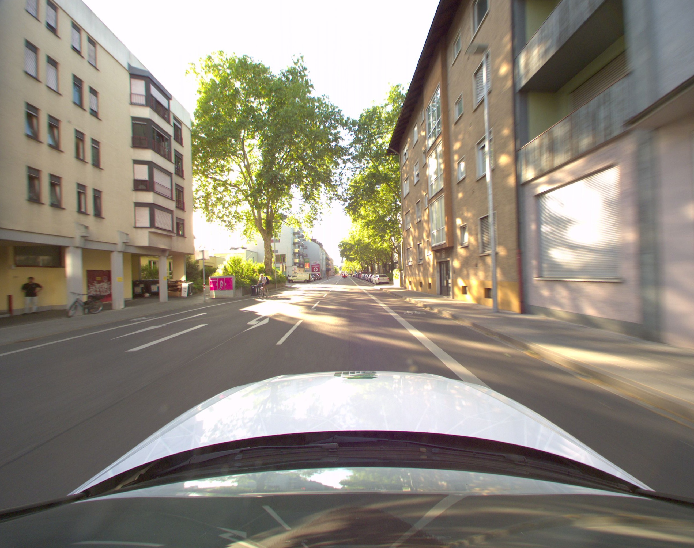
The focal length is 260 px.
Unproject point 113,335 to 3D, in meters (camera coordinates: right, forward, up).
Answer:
(-6.91, 7.51, -1.80)

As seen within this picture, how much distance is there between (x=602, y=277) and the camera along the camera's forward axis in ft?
18.1

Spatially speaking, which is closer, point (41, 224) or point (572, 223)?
point (572, 223)

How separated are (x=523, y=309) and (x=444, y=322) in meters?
2.56

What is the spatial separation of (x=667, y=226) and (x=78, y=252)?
809 inches

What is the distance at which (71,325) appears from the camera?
9.96 m

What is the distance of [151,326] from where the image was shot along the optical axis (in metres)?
8.81

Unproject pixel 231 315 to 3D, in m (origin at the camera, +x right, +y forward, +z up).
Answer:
(-4.84, 10.43, -1.69)

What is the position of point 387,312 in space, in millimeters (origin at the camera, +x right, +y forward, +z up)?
(1344, 9709, -1488)

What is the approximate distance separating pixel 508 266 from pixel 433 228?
707cm

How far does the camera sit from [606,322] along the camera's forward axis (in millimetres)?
5518

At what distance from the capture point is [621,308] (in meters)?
5.21

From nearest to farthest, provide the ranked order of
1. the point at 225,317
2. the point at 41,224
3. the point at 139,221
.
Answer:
the point at 225,317
the point at 41,224
the point at 139,221

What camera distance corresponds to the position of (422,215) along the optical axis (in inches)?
692

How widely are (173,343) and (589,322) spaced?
9.66m

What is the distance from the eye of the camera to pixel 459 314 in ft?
26.8

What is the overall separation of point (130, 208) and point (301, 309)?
13.4 metres

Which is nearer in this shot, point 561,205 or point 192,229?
point 561,205

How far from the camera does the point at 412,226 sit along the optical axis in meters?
19.9

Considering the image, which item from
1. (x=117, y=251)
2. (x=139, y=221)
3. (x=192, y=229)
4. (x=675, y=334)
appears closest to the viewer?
(x=675, y=334)

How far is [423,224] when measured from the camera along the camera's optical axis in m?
17.3

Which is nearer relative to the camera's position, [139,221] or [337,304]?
[337,304]

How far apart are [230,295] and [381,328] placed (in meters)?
18.9
